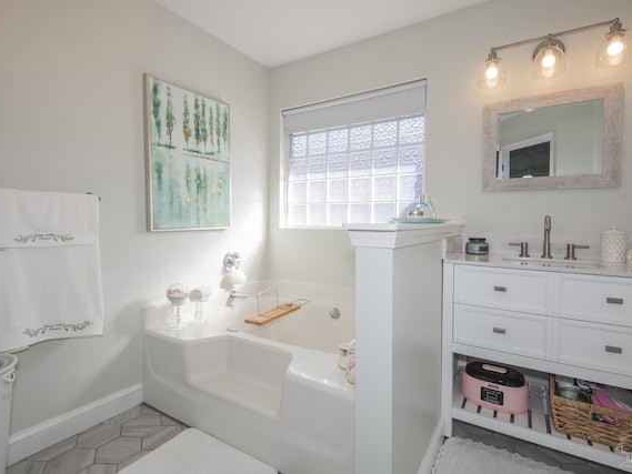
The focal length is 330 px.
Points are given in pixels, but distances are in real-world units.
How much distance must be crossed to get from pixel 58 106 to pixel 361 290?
71.4 inches

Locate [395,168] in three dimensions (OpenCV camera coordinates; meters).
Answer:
(0.63, -0.54, 2.59)

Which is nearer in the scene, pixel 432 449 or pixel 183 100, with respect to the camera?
pixel 432 449

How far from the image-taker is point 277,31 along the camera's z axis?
8.08 ft

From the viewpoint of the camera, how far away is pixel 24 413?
1649 millimetres

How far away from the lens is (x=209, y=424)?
1785mm

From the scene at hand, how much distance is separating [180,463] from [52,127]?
1778 mm

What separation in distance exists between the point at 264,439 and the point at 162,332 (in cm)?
93

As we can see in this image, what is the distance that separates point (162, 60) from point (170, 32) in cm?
21

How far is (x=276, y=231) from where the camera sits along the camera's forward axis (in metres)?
3.08

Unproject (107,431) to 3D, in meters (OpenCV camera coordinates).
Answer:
(-1.15, 1.07, 1.85)

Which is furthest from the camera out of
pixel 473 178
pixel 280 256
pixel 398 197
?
pixel 280 256

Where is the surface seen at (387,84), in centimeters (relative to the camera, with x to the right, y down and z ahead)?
(54, -115, 249)

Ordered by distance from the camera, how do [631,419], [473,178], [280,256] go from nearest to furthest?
[631,419] → [473,178] → [280,256]

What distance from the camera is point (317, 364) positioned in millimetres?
1542

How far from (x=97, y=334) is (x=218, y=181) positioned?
128 cm

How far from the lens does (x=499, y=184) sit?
2.05m

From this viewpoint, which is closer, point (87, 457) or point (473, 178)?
point (87, 457)

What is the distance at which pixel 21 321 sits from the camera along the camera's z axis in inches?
61.0

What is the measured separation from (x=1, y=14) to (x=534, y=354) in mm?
2950

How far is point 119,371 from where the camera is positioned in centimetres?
203

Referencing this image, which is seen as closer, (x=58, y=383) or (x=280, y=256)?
(x=58, y=383)

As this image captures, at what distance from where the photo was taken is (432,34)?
2.28m
